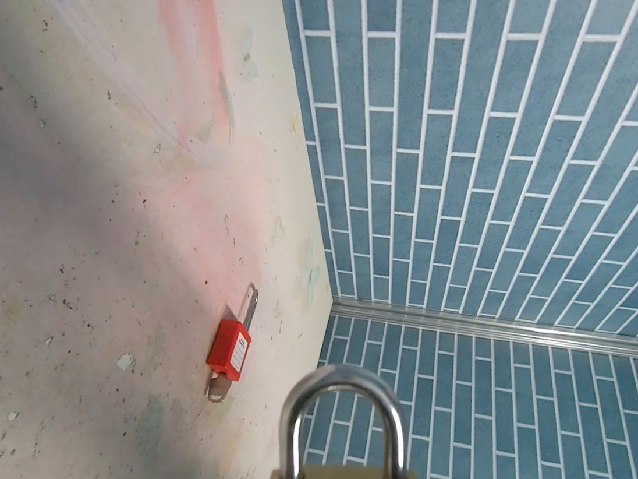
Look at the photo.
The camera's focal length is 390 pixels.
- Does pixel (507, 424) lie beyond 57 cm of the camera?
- Yes
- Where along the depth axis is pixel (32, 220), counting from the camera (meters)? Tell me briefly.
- Pixel (32, 220) lies at roughly 0.200 m from the camera.
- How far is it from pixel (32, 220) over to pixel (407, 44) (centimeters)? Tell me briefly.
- The Euclidean distance from pixel (32, 220) to pixel (407, 44) measures 45.0 cm.
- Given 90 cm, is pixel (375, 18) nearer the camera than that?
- Yes
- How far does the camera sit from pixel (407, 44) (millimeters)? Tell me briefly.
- The distance from the camera to pixel (407, 44) is 509 mm.
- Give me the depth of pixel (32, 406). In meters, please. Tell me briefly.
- Looking through the camera, pixel (32, 406) is about 0.200 m away.
